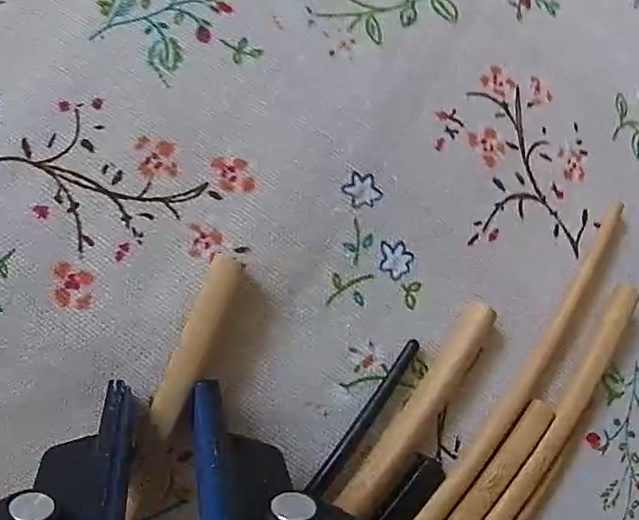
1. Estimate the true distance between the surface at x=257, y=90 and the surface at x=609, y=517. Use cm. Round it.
16 centimetres
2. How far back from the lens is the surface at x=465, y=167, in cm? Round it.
15 centimetres
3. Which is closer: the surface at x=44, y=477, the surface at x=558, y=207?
The surface at x=44, y=477
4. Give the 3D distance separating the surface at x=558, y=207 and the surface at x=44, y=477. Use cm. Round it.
14 centimetres
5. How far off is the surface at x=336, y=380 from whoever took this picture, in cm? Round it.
13 centimetres
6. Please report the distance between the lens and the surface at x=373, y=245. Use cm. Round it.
14 centimetres
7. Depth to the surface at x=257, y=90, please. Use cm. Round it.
14 centimetres
